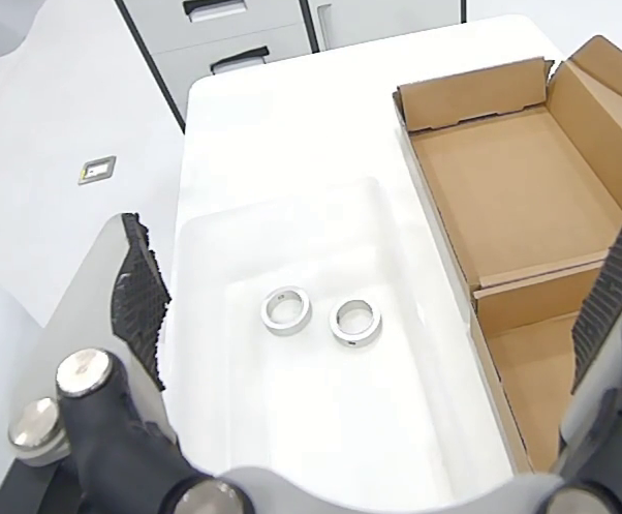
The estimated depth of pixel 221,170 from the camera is 69 cm.
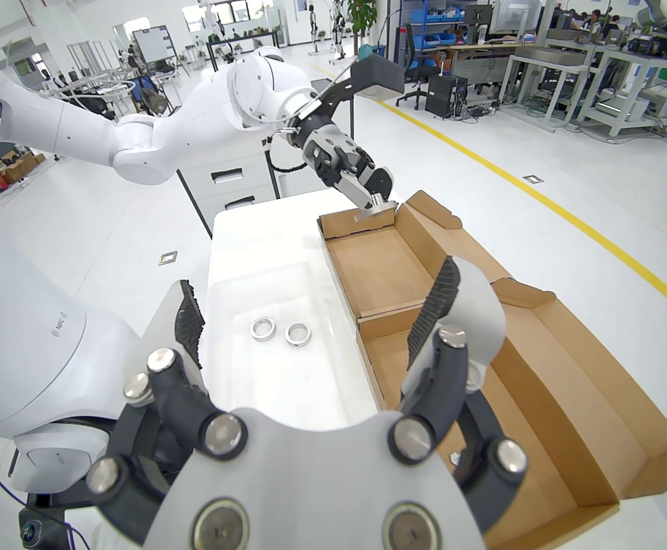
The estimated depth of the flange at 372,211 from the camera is 30 cm.
